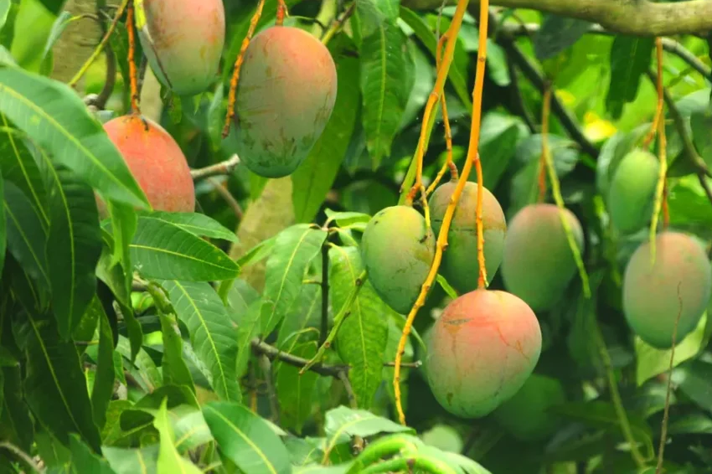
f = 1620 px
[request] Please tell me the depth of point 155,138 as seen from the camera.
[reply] About 1136 millimetres.
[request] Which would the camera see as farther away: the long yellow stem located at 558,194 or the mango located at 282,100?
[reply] The long yellow stem.
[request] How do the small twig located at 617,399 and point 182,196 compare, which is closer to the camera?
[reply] Point 182,196.
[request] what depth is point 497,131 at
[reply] About 1952 millimetres.
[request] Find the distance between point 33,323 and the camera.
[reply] About 1115 millimetres.
